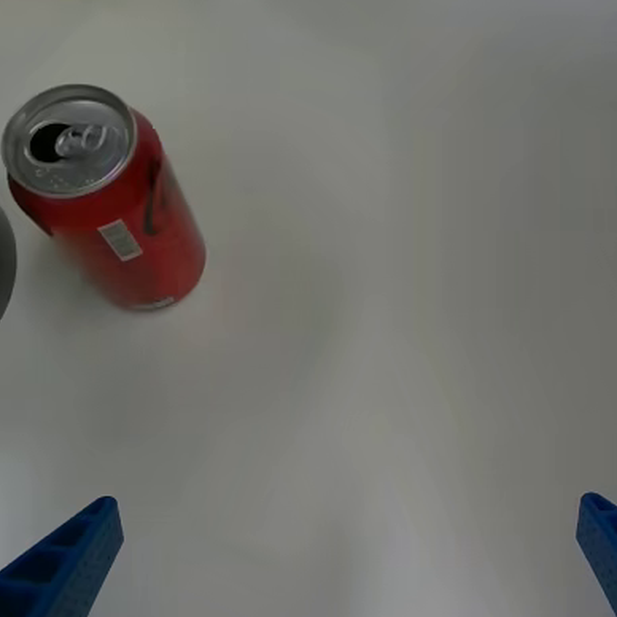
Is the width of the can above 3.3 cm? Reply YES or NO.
YES
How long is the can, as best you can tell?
around 12.2 cm
